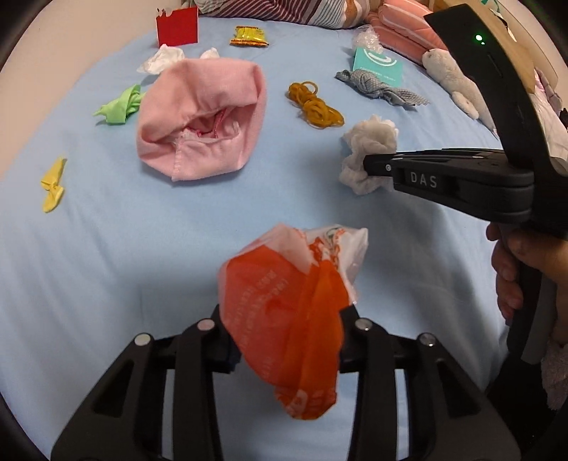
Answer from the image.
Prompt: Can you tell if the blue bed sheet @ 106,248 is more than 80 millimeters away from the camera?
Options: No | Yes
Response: Yes

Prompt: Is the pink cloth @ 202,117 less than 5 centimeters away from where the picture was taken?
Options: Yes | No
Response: No

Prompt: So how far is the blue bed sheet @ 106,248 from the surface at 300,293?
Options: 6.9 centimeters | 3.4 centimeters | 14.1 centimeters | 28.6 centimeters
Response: 14.1 centimeters

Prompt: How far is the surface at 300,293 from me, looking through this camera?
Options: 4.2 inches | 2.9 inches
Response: 2.9 inches

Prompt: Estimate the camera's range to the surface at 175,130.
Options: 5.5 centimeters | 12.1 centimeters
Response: 12.1 centimeters

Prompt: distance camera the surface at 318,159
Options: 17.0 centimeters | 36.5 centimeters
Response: 17.0 centimeters

